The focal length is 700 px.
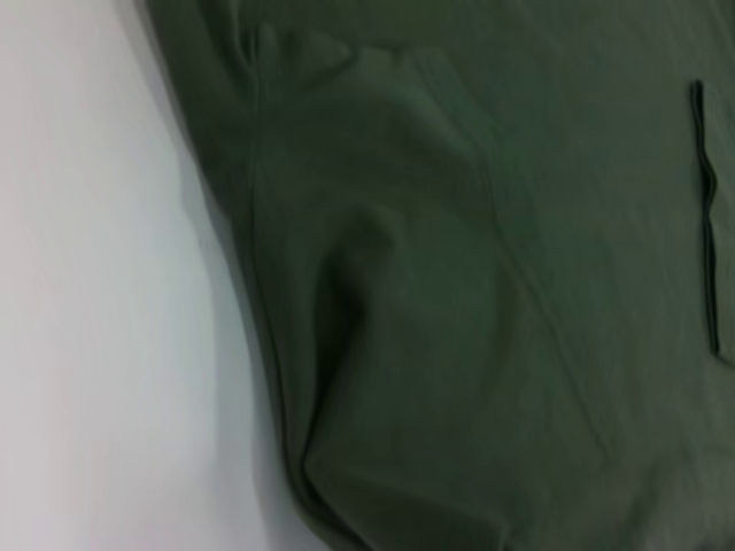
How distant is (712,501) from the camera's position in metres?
0.31

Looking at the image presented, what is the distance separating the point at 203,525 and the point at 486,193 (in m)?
0.17

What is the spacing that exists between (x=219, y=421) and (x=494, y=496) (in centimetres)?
10.0

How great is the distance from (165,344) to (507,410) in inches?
4.90

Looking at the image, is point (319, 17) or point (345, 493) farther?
point (319, 17)

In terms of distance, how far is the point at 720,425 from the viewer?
0.34 meters

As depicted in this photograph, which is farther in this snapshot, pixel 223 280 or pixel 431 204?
pixel 431 204

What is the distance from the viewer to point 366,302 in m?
0.22

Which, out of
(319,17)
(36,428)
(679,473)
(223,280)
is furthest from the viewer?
(679,473)

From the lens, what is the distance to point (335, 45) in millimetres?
253

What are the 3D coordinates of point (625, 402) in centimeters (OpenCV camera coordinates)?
(11.1, 5.2, 29.6)

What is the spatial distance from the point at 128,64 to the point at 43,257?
66 millimetres

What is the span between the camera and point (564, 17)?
1.169 ft

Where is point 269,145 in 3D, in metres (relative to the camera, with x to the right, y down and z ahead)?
(-0.028, -0.042, 0.219)

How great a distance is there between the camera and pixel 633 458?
0.944 feet

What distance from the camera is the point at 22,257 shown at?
0.568ft

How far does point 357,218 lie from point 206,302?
60mm

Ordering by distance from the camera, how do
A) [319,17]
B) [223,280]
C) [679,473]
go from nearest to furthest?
1. [223,280]
2. [319,17]
3. [679,473]

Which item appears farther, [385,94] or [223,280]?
[385,94]

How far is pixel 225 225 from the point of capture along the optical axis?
0.21 metres

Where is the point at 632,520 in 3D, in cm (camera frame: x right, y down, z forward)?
(10.6, 9.4, 27.6)

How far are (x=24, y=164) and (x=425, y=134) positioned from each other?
0.14 meters

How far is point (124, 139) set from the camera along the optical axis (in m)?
0.20
